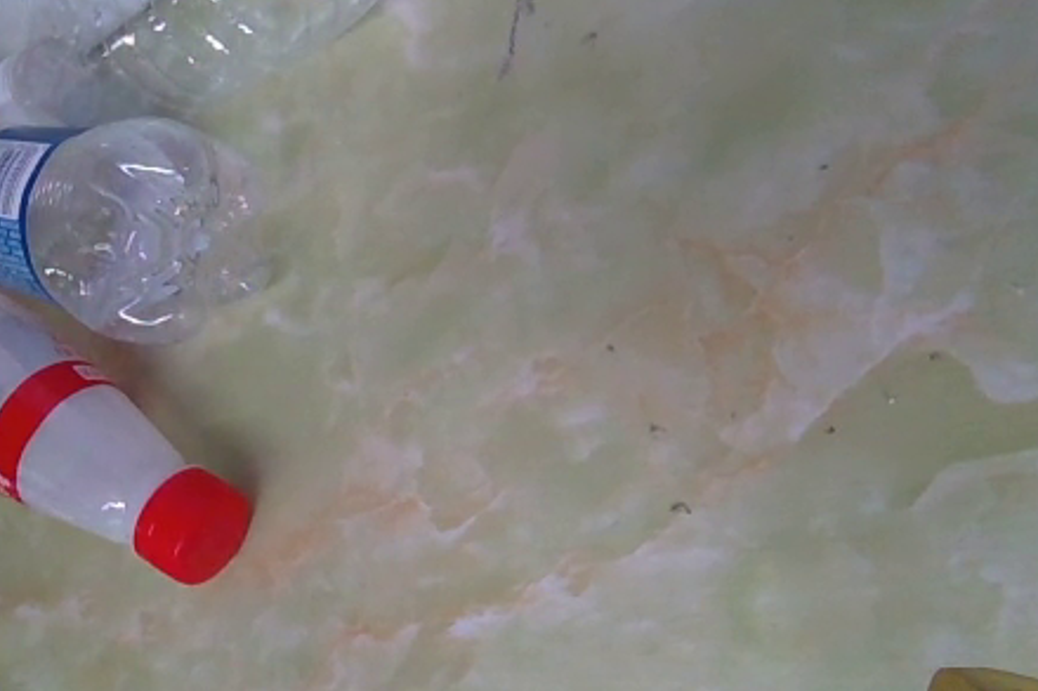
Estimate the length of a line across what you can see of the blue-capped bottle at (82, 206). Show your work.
True span ≈ 5.6 cm
Edge pixels: (77, 130), (92, 327)
Span in the image = √((92 - 77)² + (327 - 130)²) = 198 px
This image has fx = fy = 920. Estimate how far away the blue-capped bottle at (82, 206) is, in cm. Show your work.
Depth = focal length · true span / span in the image = 920 · 5.6 / 198 = 26.0 cm
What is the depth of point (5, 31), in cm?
31.4
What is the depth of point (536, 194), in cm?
24.0
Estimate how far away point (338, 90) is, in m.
0.279
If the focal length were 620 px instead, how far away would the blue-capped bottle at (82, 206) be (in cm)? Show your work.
Depth = focal length · true span / span in the image = 620 · 5.6 / 198 = 17.5 cm
